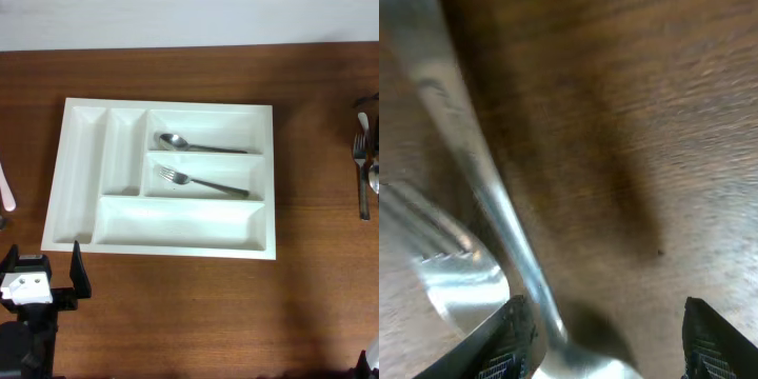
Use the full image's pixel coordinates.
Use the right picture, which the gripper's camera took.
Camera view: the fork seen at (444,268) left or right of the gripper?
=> Left.
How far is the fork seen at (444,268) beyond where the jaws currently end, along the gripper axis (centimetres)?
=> 1.7 cm.
